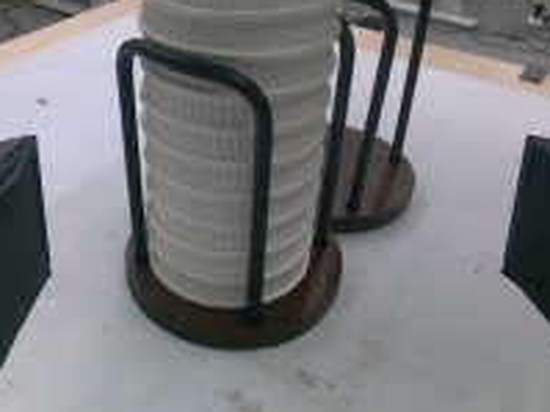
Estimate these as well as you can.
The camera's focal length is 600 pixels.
Estimate the real-world distance between the point at (26, 84) and the point at (250, 48). (in centimetres) Digits only.

32.0

Looking at this photo, is the point at (87, 341) farther from the camera than the point at (432, 244)? Return a boolean.

False

In this picture, how far from the camera is the point at (241, 106), in centimetres? Digits only.

21.1

Now determine: the point at (26, 84) or the point at (294, 280), which is farther from the camera?

point at (26, 84)

Give me the range from the camera to the point at (250, 48). (in centimetres) Digits only.

19.9

